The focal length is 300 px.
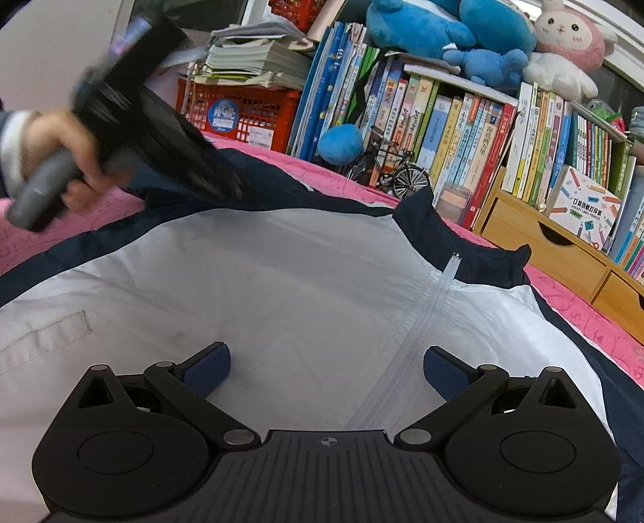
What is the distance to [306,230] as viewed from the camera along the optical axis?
28.6cm

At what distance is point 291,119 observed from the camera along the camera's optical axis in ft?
1.618

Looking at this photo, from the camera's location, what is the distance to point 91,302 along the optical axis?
0.135m

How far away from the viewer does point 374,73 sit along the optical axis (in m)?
0.429

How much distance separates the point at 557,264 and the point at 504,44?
1.219 feet

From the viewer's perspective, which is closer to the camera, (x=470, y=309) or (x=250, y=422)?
(x=250, y=422)

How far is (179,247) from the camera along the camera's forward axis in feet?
0.668

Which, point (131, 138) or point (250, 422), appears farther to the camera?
point (131, 138)

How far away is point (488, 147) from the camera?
40.5 cm

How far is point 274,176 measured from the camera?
34.4 centimetres

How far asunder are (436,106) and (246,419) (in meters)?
0.515

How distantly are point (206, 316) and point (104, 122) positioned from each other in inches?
5.55

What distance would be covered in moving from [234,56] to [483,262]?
0.558m

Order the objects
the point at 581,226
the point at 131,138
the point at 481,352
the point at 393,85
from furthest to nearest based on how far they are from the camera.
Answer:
1. the point at 393,85
2. the point at 581,226
3. the point at 481,352
4. the point at 131,138

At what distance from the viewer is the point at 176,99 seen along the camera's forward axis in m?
0.590

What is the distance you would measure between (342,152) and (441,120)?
181 millimetres

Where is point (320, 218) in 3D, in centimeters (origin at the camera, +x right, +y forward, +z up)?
(-0.8, 30.9, 6.0)

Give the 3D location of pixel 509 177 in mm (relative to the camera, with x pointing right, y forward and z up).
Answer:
(311, 433, 170)

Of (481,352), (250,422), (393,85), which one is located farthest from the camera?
(393,85)

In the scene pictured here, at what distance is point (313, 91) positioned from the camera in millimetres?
459

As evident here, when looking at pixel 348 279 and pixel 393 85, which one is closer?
pixel 348 279

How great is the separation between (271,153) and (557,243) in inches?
20.10

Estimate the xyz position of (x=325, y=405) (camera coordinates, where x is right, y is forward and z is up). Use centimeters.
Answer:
(-0.2, 13.7, -6.2)
